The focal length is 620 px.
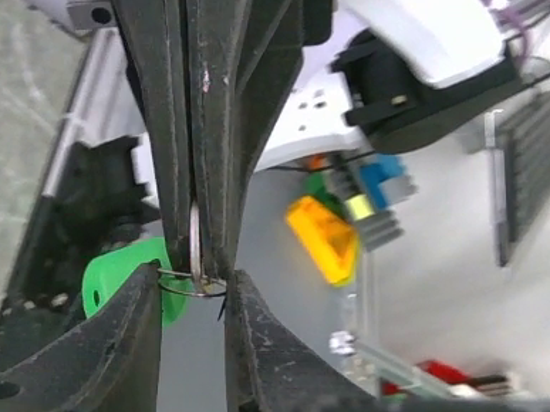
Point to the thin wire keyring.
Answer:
[196,280]

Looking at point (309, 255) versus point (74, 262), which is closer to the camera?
point (74, 262)

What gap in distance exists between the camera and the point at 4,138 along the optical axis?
62.4 centimetres

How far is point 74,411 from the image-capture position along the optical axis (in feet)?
0.203

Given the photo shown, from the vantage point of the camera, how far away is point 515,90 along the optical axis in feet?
1.409

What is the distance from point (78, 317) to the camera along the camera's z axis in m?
0.607

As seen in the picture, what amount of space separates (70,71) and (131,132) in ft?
0.341

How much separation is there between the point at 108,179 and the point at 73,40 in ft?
0.949

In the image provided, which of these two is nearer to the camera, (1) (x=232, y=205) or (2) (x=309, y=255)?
(1) (x=232, y=205)

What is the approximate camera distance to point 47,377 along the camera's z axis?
78mm

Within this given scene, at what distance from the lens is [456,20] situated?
0.367 m

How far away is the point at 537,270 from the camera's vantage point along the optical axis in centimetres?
155.4

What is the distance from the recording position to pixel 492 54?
0.404m

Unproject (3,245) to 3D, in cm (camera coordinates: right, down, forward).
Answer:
(-26.7, 3.8, 58.1)

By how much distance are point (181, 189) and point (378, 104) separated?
357 millimetres

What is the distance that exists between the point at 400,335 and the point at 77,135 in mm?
1421

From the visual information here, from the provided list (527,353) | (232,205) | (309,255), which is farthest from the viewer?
(527,353)

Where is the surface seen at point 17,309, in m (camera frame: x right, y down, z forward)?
(-0.246, 0.099, 0.567)

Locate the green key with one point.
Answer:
(118,280)
